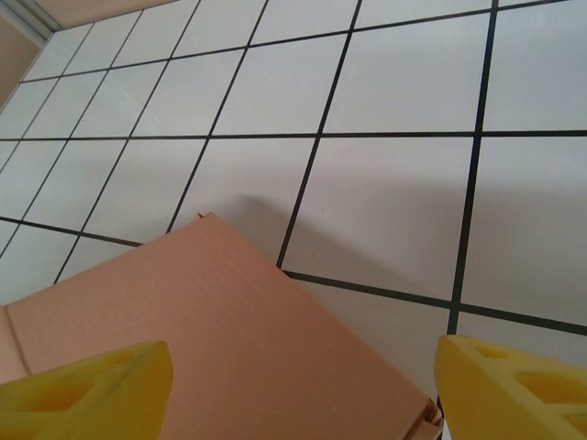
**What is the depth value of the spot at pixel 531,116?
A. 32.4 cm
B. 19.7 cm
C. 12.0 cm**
B.

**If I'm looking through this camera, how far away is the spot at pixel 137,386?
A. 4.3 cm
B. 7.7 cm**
B.

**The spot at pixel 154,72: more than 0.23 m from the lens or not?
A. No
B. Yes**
B.

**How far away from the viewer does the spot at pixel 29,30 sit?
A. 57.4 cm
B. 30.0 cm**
A.

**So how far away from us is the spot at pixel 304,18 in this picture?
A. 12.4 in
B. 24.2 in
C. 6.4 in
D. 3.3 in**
A.

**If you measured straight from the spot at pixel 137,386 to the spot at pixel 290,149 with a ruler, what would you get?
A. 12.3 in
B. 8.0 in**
B.

